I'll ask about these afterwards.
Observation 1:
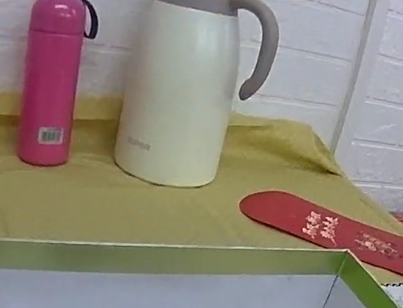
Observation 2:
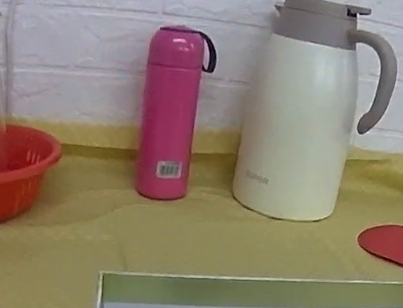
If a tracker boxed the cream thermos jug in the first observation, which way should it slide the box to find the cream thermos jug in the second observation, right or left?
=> right
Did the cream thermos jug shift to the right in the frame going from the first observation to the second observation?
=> yes
